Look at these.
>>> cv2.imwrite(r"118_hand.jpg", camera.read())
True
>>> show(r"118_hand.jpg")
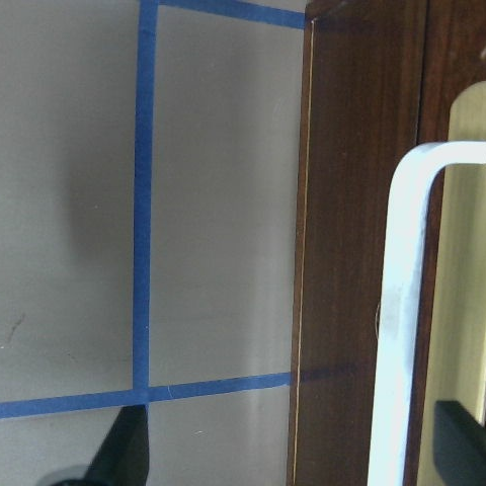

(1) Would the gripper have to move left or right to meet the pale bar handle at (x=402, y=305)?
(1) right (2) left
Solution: 1
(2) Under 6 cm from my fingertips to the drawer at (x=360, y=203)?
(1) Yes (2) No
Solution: 2
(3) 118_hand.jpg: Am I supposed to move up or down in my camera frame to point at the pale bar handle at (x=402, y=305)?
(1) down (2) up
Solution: 2
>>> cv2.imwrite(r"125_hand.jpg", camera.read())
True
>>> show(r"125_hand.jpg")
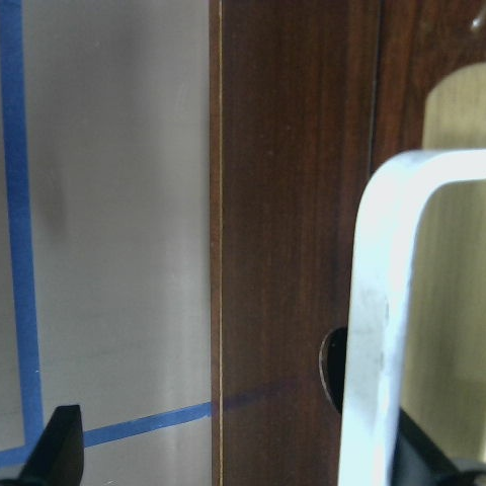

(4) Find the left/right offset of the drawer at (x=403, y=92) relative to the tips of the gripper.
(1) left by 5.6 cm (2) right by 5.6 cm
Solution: 2
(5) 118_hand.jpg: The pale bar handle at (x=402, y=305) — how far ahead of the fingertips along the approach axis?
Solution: 0.6 cm
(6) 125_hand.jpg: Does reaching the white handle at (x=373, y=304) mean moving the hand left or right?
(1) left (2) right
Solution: 2
